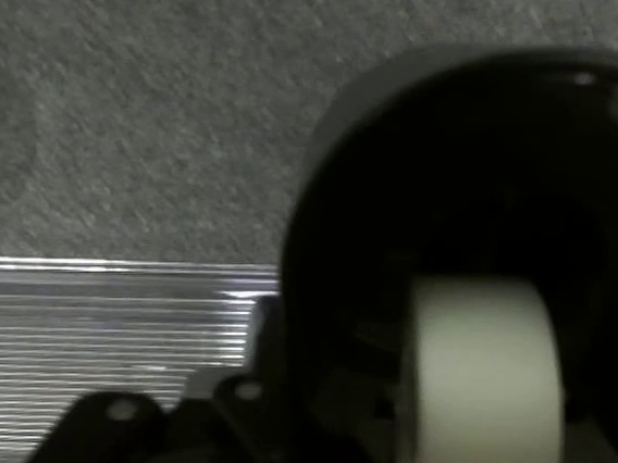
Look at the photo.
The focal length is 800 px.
please estimate depth for the surface at (24, 192)
Reply in plain English.
From the lens, the surface at (24, 192) is about 10.3 inches away.
what depth is the surface at (59, 323) at
Reply in plain English.
The surface at (59, 323) appears at a camera distance of 11.1 inches.
Estimate how far from the lens the surface at (192, 290) is. Reply in plain English.
The picture puts the surface at (192, 290) at a depth of 11.0 inches.
Find the distance between the surface at (299, 1) and the surface at (59, 323). Reply in plain English.
The surface at (59, 323) lies at a distance from the surface at (299, 1) of about 5.5 inches.
